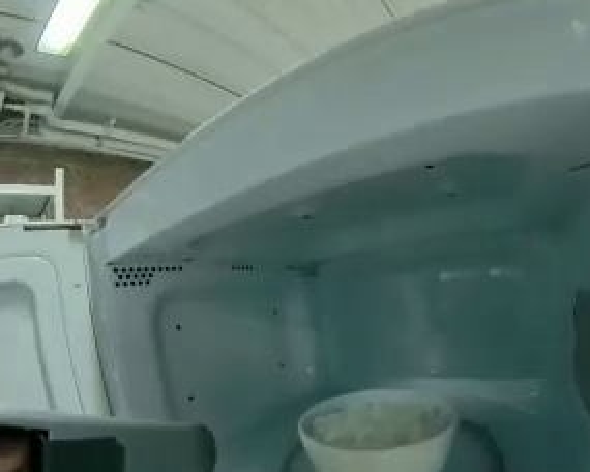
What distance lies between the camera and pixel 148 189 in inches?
7.16

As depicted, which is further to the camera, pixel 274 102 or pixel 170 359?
pixel 170 359

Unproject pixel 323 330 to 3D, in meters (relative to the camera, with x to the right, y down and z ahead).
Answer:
(0.036, 0.120, 0.391)

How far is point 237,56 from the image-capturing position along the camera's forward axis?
254.4 centimetres

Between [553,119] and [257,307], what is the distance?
30.7 centimetres

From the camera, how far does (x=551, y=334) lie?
0.759ft

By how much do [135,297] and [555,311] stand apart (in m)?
0.366

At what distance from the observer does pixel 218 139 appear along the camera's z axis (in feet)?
0.470

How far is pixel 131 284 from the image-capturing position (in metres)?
0.225

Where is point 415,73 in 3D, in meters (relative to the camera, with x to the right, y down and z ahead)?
(0.034, -0.050, 0.091)

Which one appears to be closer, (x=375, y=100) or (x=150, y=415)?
(x=375, y=100)

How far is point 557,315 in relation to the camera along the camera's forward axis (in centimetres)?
22.8

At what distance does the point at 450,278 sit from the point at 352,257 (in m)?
0.119

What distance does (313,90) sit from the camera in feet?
0.371

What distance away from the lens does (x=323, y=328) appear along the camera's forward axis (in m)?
0.392

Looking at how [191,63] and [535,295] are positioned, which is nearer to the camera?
[535,295]

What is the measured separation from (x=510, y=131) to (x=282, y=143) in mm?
77
